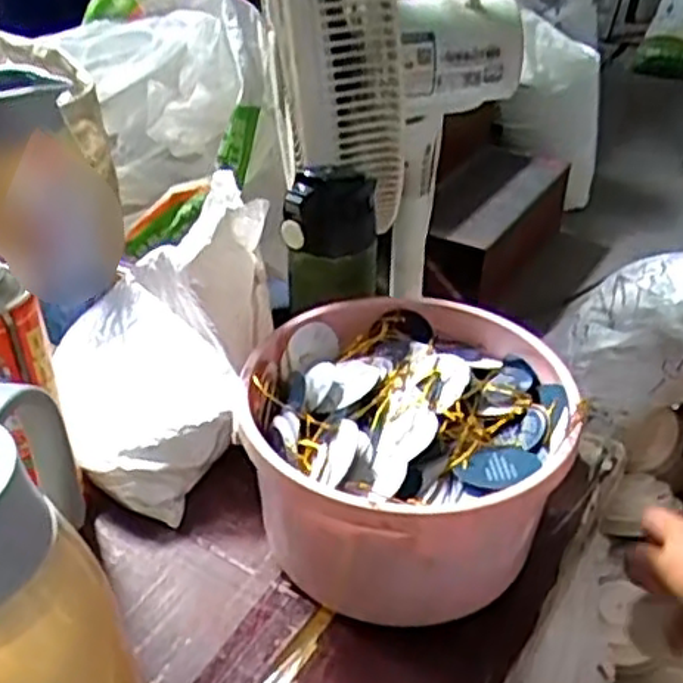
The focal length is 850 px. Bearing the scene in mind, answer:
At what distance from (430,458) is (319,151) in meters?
0.348

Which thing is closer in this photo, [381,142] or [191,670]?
[191,670]

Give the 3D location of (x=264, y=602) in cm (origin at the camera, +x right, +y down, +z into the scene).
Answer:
(-5.3, 18.1, 58.1)

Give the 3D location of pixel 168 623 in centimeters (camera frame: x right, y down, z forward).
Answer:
(-11.8, 19.2, 57.0)

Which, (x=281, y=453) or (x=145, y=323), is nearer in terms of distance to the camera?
(x=281, y=453)

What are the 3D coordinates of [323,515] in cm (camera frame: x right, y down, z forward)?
(-1.0, 10.3, 49.5)

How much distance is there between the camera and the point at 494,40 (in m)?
0.848

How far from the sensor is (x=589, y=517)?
2.152ft

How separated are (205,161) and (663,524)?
4.590ft

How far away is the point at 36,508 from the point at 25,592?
0.131 feet

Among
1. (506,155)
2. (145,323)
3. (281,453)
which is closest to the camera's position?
(281,453)

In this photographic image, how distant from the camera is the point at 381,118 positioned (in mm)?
749

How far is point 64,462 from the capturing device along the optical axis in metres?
0.485

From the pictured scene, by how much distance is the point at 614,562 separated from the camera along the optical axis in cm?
80.8

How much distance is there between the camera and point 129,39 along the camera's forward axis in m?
1.660

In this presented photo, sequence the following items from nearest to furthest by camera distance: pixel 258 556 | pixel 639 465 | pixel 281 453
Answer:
pixel 281 453
pixel 258 556
pixel 639 465

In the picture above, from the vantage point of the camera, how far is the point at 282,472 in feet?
1.642

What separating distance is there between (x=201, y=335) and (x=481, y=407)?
0.845 feet

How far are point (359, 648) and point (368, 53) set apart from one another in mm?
470

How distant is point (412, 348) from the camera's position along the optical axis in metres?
0.612

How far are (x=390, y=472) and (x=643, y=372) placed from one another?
1.147 feet

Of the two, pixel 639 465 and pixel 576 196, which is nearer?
pixel 639 465

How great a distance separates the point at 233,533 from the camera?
0.632 metres
